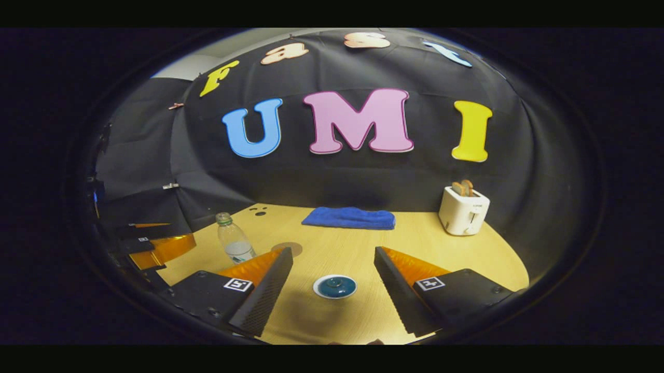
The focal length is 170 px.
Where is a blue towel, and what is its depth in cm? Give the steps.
Pixel: (349, 216)
Opposite edges: (308, 215), (395, 220)
Span in the image = √((395 - 308)² + (220 - 215)²) = 87 px
True span ≈ 34.0 cm
Distance from the camera = focal length × true span / span in the image = 170 × 34.0 / 87 = 66.4 cm
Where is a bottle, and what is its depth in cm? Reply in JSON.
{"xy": [234, 241], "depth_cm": 26.2}
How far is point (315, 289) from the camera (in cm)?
29.5
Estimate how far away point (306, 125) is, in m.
0.580
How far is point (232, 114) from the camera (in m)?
0.603
